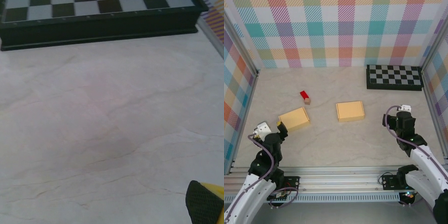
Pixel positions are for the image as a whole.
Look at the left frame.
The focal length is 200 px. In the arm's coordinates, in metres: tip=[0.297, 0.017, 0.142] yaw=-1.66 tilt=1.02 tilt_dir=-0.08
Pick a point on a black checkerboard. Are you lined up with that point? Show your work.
Black checkerboard: pixel (94, 15)
Where the gripper would land if it went straight down: (93, 221)
Offset right in the picture ≈ 0.008 m
Offset up in the picture ≈ 0.299 m
Picture right, in the arm's axes = (cos(yaw), sin(yaw)) = (cos(-1.66), sin(-1.66)) = (-0.089, -0.996)
Picture up, in the arm's axes = (-sin(yaw), cos(yaw)) = (0.996, -0.089)
Move = offset right * picture right + offset up * picture up = 0.008 * (-0.089, -0.996) + 0.299 * (0.996, -0.089) = (0.297, -0.035) m
New position = tip + move = (0.297, 0.017) + (0.297, -0.035) = (0.594, -0.018) m
Length of the move = sqrt(0.297^2 + (-0.035)^2) = 0.299 m
Lined up (within 0.02 m)? 0.299 >= 0.02, so no
